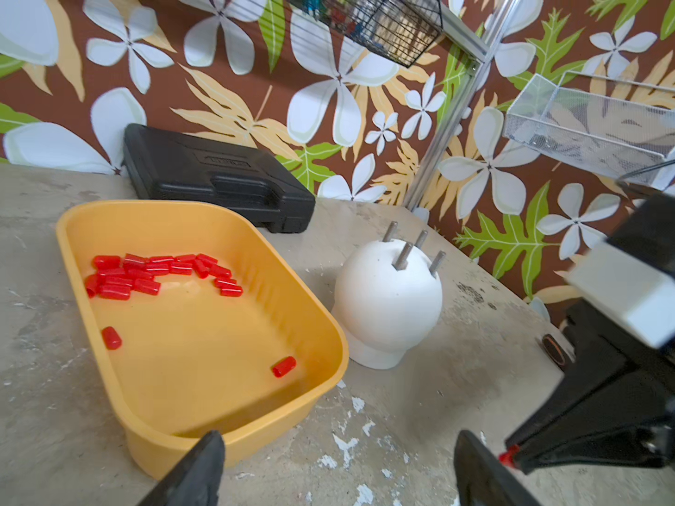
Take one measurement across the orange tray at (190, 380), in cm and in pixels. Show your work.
Physical span ≈ 16.0 cm
Opposite edges: (95, 355), (304, 284)
Span in pixels = √((304 - 95)² + (355 - 284)²) = 221 px
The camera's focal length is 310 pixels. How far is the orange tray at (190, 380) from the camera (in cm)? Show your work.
Distance from the camera = focal length × physical span / span in pixels = 310 × 16.0 / 221 = 22.4 cm
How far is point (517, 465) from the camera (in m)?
0.179
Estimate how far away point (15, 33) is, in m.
0.348
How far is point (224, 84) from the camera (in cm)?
49.6
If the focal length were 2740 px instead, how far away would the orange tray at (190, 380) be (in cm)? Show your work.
Distance from the camera = focal length × physical span / span in pixels = 2740 × 16.0 / 221 = 198.4 cm
